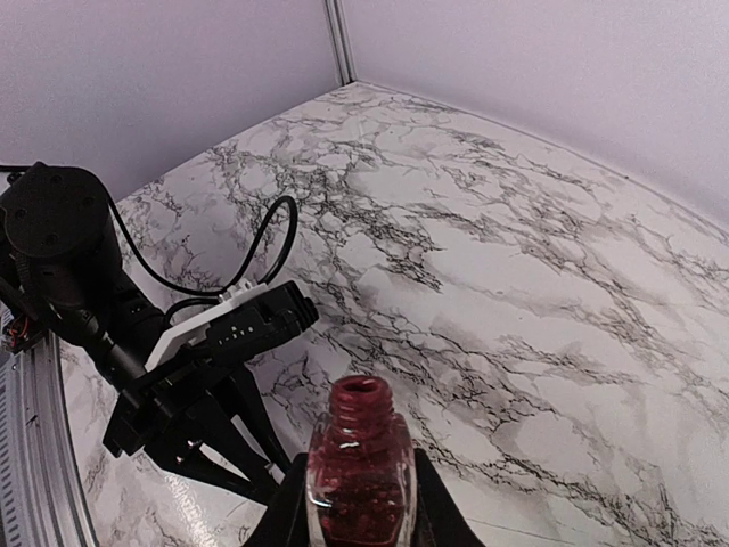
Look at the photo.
Between the surface at 218,403 and the surface at 506,170, what's closest to the camera? -> the surface at 218,403
What is the true 3D distance from the surface at 591,94 to the surface at 170,416? -> 59.3 cm
What is the distance between the surface at 218,403 and the surface at 191,125, measured point to point? -> 66.9 cm
How much farther than the surface at 170,416 is the surface at 191,125 from the camera? -> 52.8 cm
